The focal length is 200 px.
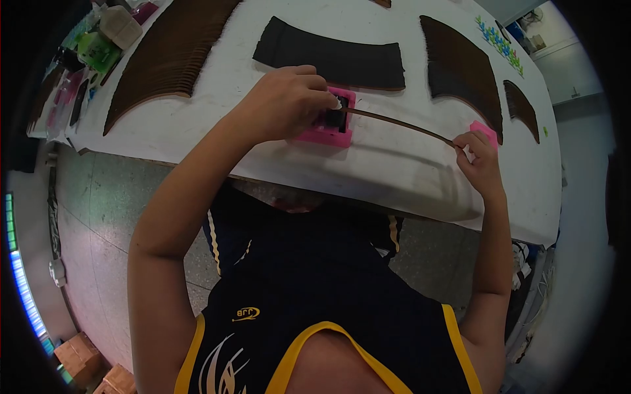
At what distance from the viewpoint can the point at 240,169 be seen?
38.6 cm

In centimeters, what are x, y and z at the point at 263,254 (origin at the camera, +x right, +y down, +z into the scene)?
(-12.5, 13.4, 47.0)

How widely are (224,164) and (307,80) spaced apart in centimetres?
14.9

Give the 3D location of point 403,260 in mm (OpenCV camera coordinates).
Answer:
(545, 375, 1102)

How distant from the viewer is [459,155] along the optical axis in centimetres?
30.4

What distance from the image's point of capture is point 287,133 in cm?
24.1

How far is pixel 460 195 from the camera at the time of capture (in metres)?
0.364

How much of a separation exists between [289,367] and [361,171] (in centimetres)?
30.6

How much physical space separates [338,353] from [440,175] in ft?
1.218

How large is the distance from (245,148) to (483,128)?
1.755 ft

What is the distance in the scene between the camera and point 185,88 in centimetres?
28.7

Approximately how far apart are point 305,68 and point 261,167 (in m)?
0.203

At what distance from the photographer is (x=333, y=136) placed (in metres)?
0.305

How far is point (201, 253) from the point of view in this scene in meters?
1.020

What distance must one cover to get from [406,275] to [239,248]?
41.30 inches

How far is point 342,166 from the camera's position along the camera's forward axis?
336 mm

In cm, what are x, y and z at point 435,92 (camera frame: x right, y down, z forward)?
(27.2, -23.9, 34.4)

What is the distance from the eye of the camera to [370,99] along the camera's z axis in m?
0.340
